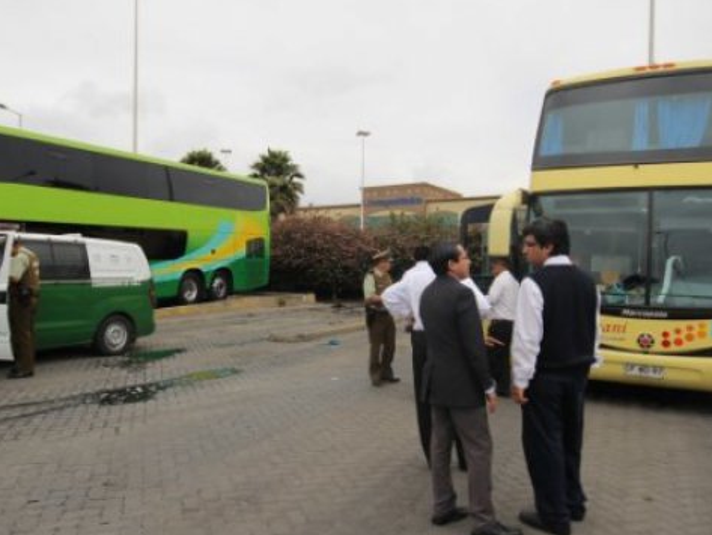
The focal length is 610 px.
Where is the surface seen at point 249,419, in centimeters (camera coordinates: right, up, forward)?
(-110, -156, 615)

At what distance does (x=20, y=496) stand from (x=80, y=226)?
10.1m

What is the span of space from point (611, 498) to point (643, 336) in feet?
9.89

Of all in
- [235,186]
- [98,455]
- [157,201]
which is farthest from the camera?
[235,186]

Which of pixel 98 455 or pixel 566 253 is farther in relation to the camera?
pixel 98 455

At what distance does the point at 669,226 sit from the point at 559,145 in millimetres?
1683

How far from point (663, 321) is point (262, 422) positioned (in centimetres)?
449

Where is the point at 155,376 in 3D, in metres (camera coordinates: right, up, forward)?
(-2.78, -1.51, 8.25)

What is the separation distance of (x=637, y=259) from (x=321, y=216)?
59.2 feet

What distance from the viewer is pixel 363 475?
4.62 meters

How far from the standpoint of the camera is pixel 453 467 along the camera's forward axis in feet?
16.2

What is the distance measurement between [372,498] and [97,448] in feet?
8.18

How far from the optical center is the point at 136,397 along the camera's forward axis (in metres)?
7.00

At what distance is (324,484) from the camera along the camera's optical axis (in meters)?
4.39

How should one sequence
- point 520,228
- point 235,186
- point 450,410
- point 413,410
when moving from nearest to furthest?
point 450,410
point 413,410
point 520,228
point 235,186

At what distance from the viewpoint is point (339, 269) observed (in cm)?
2313

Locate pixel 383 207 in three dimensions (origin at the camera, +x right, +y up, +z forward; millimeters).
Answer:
(2675, 6054, 61259)

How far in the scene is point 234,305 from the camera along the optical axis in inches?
700

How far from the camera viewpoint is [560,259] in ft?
12.6

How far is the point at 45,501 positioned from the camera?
3941mm

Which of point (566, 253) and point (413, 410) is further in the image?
point (413, 410)

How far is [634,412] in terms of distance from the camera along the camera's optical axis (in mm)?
7067

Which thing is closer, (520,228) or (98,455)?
(98,455)
